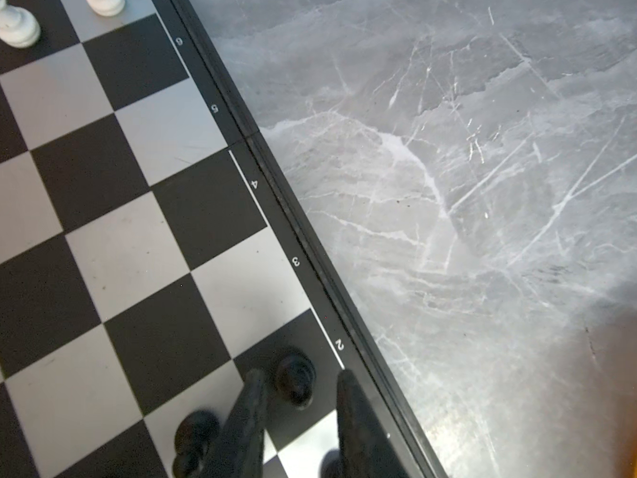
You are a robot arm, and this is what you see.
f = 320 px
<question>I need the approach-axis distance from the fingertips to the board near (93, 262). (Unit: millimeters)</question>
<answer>43 mm</answer>
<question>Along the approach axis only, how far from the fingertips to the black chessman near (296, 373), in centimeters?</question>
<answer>2.0 cm</answer>
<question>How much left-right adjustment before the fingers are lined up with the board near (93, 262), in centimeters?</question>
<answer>Left: 8.1 cm</answer>
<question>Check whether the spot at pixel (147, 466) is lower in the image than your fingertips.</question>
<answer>Yes</answer>
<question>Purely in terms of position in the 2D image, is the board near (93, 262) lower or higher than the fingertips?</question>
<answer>Higher</answer>
